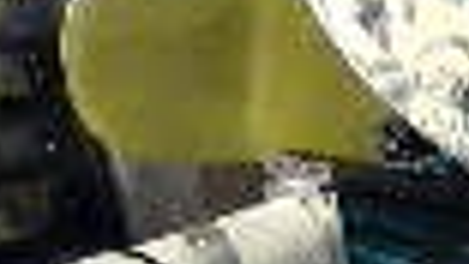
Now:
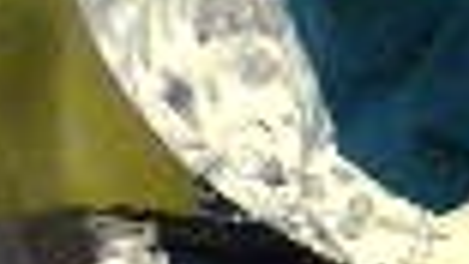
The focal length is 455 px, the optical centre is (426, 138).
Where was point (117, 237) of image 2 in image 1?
[293, 176]
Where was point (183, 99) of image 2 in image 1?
[377, 18]
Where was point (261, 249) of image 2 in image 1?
[446, 203]
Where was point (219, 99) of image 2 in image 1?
[415, 15]
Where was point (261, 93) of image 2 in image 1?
[462, 6]
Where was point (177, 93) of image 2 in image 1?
[371, 13]
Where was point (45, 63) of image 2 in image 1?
[238, 17]
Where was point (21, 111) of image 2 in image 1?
[211, 62]
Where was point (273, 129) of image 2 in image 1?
out of view
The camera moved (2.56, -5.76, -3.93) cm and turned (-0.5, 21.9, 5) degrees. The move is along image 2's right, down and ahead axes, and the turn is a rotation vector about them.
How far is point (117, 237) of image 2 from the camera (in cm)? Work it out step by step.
Match in image 1: (293, 176)
Lens distortion: too large to triangulate
Estimated depth ≈ 49.3 cm
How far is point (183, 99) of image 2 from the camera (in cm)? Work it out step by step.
Match in image 1: (377, 18)
Lens distortion: too large to triangulate
Estimated depth ≈ 36.2 cm
